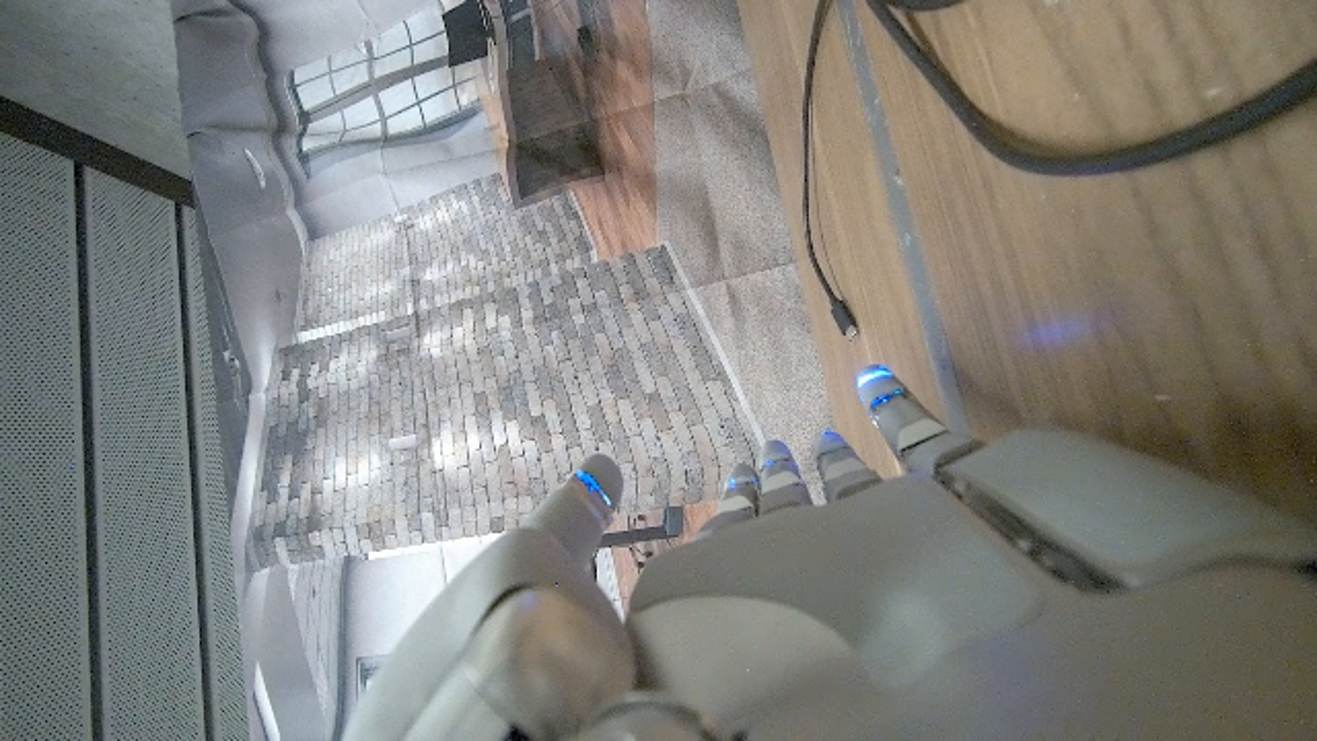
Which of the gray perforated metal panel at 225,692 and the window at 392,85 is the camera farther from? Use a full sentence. Of the gray perforated metal panel at 225,692 and the window at 392,85, the more distant from the viewpoint is the gray perforated metal panel.
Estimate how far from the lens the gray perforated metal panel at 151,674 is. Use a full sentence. Measured from the camera, the gray perforated metal panel at 151,674 is 106.8 cm away.
